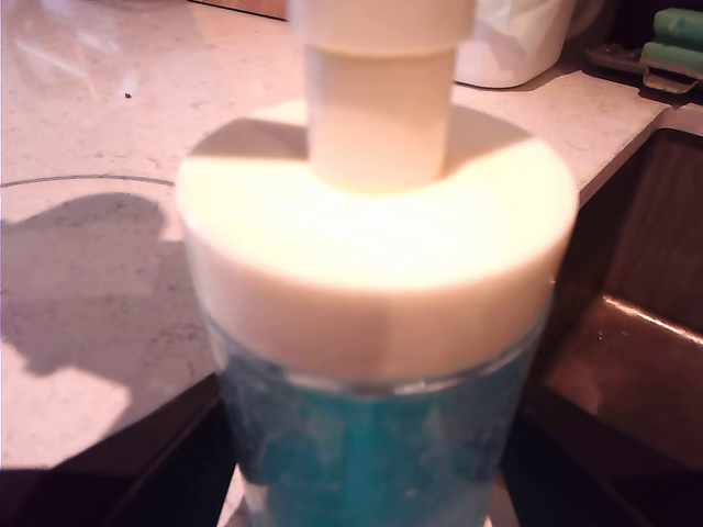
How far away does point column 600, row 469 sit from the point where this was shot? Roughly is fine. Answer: 8cm
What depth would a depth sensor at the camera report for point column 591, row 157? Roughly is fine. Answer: 34cm
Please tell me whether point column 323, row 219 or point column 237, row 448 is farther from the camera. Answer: point column 237, row 448
